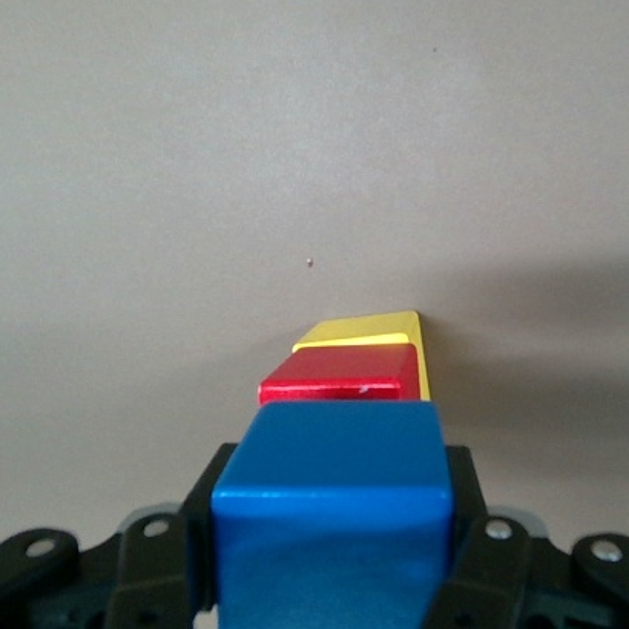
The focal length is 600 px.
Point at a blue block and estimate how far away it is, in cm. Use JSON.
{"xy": [333, 490], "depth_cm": 12.4}
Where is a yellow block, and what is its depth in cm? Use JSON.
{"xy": [391, 329], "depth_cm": 24.9}
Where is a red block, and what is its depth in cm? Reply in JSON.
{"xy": [338, 372], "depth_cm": 19.9}
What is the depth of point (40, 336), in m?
0.311
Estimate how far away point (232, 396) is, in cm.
30.0
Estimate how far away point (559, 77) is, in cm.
26.3
